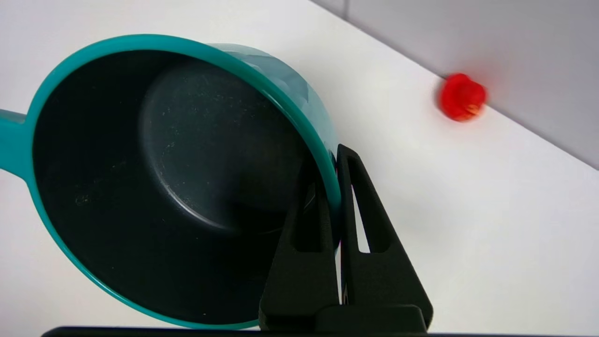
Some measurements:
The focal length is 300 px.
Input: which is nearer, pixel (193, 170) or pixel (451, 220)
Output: pixel (193, 170)
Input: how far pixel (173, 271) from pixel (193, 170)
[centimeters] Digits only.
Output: 4
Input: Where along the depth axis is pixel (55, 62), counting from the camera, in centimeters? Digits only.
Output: 40
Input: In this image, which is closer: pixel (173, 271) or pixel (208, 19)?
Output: pixel (173, 271)
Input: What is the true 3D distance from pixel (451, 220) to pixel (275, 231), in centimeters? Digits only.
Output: 24
